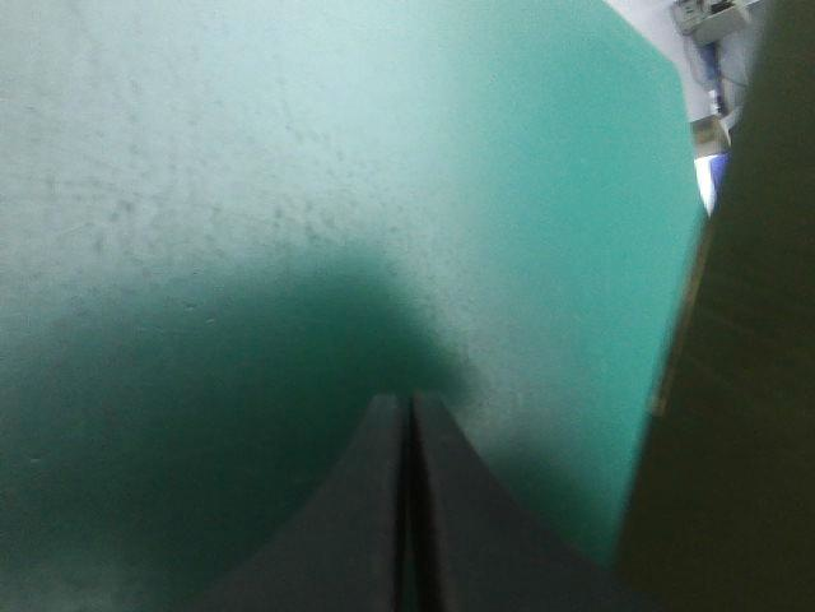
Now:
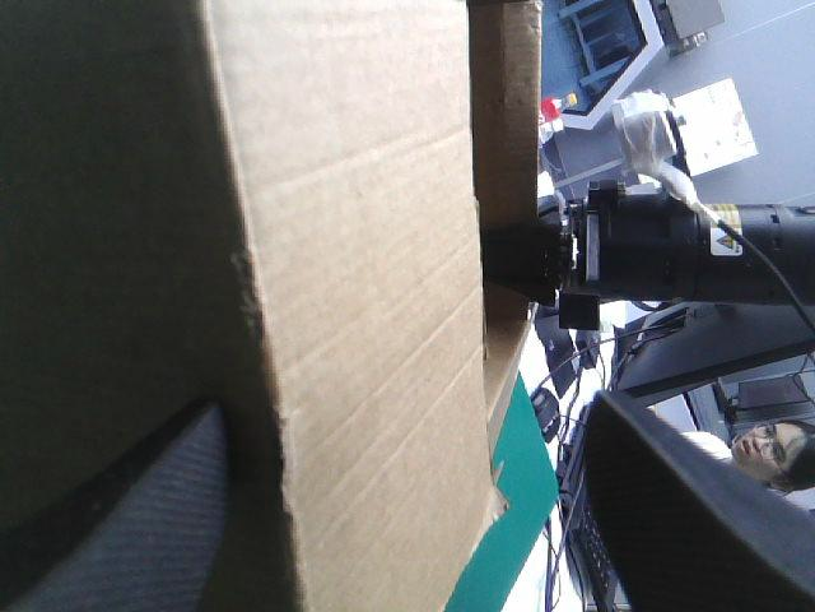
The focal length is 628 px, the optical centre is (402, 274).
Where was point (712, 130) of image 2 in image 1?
out of view
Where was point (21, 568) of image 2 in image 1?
on the gripper
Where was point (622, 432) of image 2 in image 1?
on the gripper
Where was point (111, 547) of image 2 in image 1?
on the gripper
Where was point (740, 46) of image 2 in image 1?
out of view
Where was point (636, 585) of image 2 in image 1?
on the gripper
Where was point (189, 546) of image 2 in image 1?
on the gripper
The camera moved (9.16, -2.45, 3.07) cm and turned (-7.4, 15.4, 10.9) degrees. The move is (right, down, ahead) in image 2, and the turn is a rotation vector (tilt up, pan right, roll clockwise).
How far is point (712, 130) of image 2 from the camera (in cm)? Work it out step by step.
In image 1: out of view, so can't triangulate
Depth ≈ 252.0 cm
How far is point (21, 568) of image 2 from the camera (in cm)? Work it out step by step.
In image 1: it moves with the camera, so can't triangulate
Depth ≈ 6.6 cm
